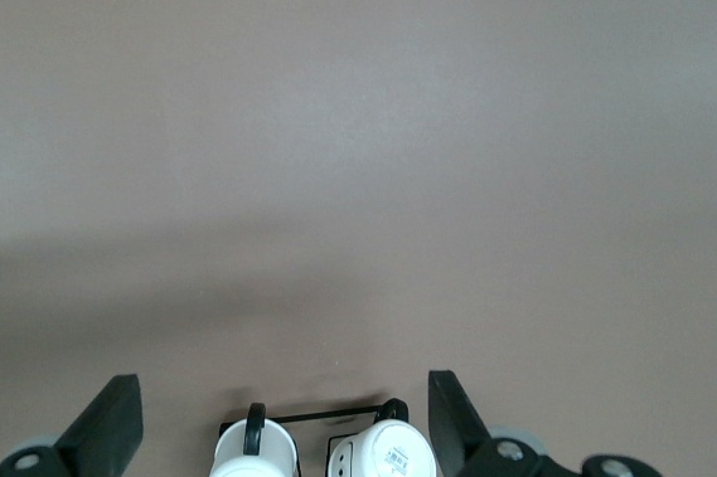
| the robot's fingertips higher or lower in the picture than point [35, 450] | higher |
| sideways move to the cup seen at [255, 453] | left 5.0 cm |
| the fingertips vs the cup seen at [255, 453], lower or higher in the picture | higher |
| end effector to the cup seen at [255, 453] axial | 30.3 cm |
